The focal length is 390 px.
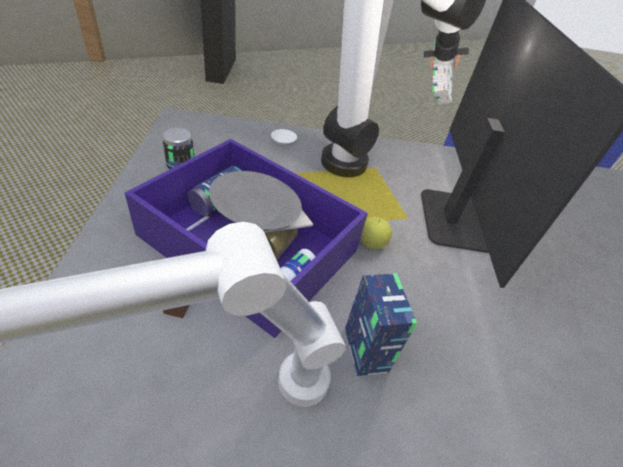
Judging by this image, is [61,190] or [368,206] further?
[61,190]

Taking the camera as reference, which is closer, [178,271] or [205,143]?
[178,271]

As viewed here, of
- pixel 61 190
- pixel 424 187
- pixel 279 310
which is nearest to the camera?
pixel 279 310

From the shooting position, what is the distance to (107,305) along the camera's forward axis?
1.184 feet

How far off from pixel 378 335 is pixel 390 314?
0.126 ft

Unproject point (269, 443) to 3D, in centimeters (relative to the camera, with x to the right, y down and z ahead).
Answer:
(-6.5, 32.2, 60.1)

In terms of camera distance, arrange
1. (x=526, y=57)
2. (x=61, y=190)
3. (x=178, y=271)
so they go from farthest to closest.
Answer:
1. (x=61, y=190)
2. (x=526, y=57)
3. (x=178, y=271)

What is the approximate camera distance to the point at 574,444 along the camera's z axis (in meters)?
0.658

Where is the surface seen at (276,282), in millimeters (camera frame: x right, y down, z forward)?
(-34, 47, 382)

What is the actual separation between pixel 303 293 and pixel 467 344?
34.2 cm

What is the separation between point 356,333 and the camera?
27.31 inches

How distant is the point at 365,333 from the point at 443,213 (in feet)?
1.727

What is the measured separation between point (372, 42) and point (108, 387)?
0.853 meters

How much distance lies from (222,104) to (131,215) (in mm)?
2059

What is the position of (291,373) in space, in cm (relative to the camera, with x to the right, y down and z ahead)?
(-3.2, 22.8, 63.8)

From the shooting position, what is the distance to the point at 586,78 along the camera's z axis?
599mm

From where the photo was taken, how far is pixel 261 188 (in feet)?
2.929

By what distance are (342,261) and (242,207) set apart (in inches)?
9.59

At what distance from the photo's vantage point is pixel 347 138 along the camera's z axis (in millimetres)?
1045

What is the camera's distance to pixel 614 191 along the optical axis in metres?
1.255

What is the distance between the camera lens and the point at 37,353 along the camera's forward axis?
2.147ft

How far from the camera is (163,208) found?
0.887 metres
